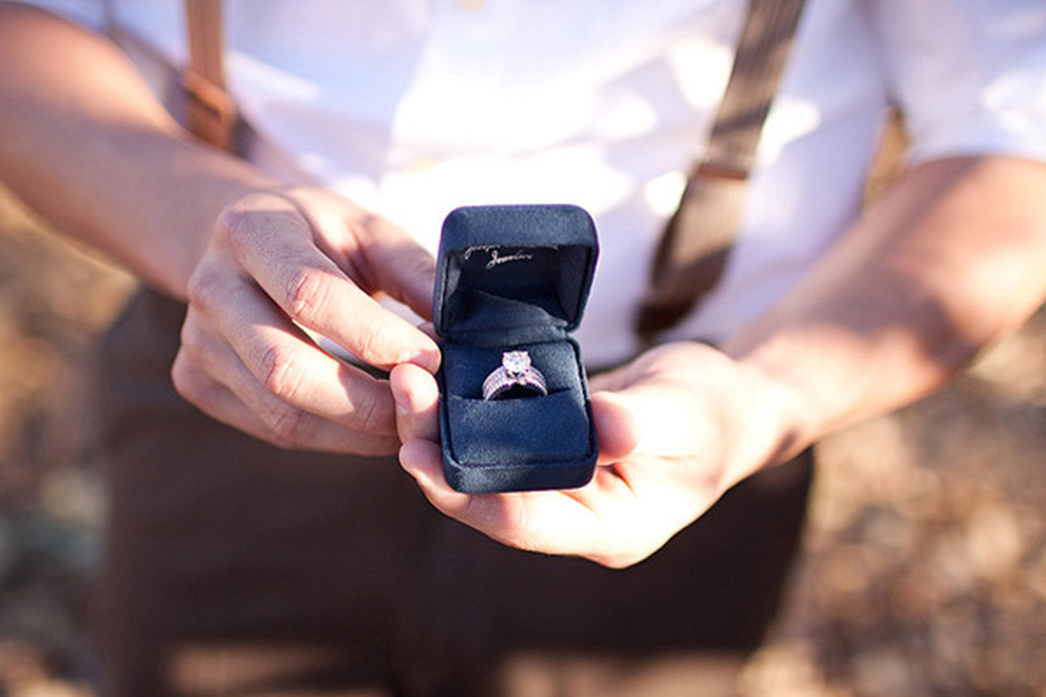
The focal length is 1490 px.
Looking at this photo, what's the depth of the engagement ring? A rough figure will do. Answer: About 508 mm
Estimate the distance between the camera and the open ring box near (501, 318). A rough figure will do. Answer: About 535 mm
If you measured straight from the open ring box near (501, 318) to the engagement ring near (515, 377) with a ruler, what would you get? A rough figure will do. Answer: About 34 mm
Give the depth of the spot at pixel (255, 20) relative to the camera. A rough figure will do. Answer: About 583 mm
